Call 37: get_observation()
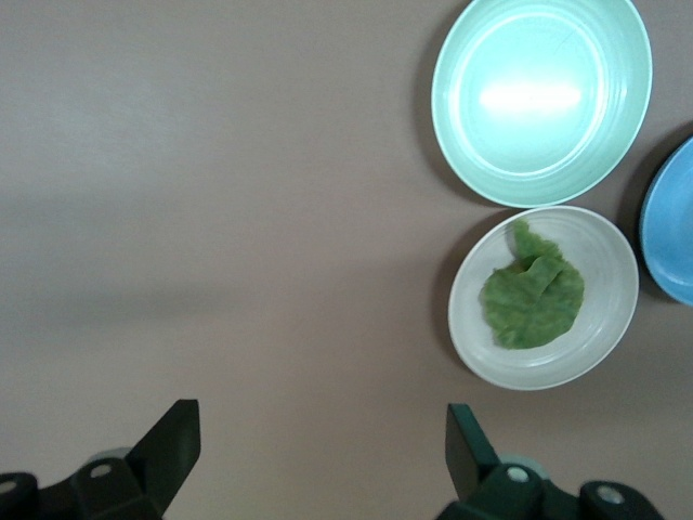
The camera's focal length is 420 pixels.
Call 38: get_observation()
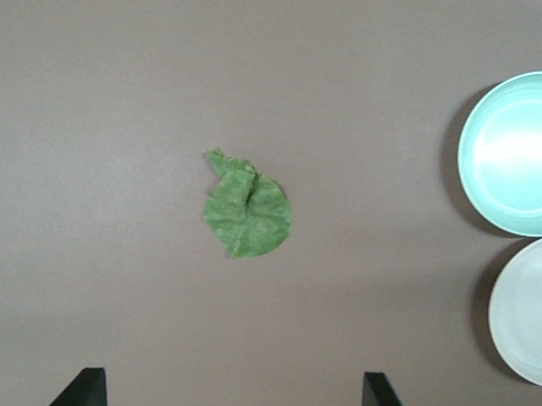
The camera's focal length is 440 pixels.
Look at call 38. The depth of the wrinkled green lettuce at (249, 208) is 54.9 cm.
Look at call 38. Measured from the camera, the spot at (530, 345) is 55.3 cm away.
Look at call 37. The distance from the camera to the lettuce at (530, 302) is 43.3 cm.
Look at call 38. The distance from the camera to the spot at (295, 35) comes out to 55.4 cm.
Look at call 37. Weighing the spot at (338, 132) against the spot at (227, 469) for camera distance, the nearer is the spot at (338, 132).
